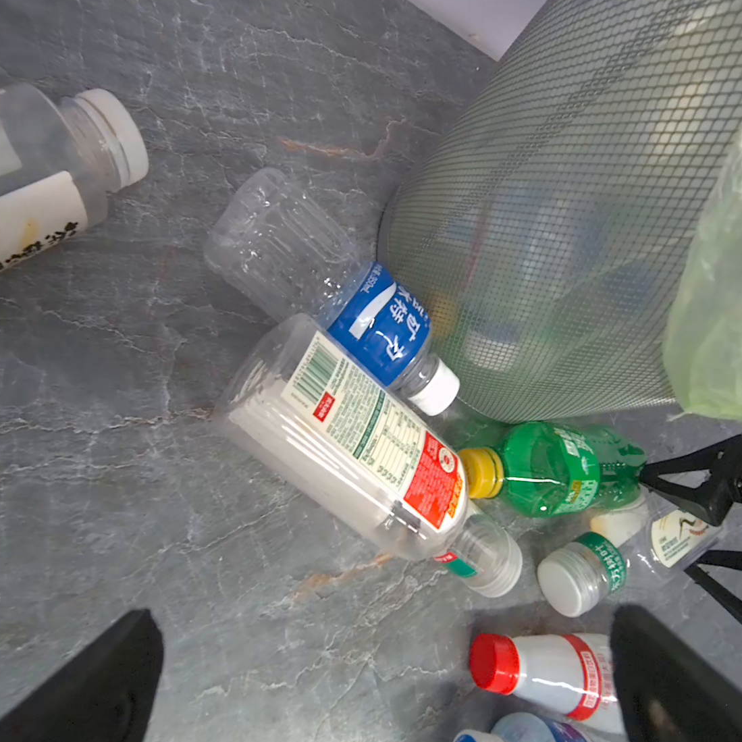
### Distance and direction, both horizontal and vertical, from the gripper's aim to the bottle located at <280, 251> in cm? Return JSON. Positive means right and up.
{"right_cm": -4.7, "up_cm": 3.8}

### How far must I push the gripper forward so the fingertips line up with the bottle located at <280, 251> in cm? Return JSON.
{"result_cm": 17.0}

